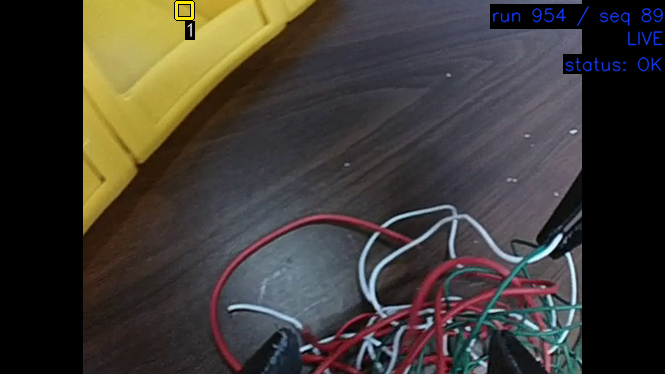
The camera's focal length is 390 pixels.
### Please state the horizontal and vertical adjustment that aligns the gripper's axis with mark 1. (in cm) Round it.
14 cm left, 8 cm up

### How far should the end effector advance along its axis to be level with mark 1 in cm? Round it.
about 18 cm

